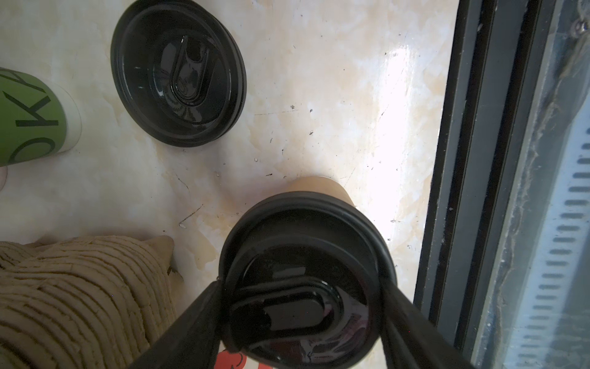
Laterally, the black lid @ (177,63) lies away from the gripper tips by 9.1 cm left.
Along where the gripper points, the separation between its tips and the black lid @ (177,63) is 11.3 cm.
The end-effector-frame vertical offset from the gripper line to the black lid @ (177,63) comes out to 8.9 cm up.
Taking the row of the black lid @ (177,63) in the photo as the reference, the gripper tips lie below it.
